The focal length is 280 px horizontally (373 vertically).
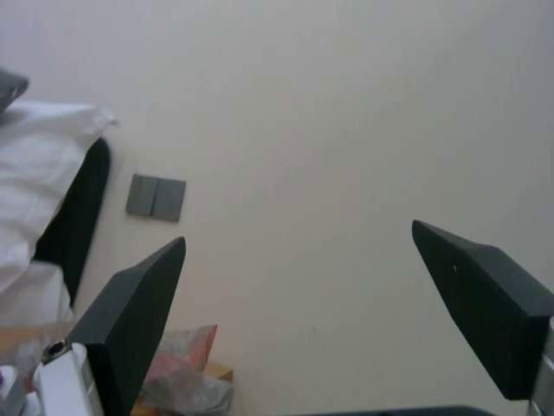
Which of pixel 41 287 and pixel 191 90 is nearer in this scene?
pixel 41 287

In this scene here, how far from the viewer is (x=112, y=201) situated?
33.46 inches

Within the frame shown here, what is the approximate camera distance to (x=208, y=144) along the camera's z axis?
0.82 metres

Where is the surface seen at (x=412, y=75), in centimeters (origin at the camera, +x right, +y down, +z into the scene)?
(35.7, -26.6, 73.6)

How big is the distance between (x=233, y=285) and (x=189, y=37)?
630 millimetres

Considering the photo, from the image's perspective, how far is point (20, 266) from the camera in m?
0.62

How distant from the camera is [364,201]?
0.69 metres

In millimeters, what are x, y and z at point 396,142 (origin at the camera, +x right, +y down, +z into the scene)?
(302, -127, 709)

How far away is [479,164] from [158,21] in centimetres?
102.5

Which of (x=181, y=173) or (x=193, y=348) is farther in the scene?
(x=181, y=173)

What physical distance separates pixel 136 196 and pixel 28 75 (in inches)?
25.89

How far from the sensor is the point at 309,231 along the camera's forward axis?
707mm

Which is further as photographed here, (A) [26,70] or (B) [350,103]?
(A) [26,70]

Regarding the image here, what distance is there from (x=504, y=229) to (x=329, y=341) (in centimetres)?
43.0

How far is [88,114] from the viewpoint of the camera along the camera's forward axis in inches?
31.09

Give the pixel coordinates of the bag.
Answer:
[185, 370]

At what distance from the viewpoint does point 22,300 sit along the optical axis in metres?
0.65

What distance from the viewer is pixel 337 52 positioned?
0.80 meters
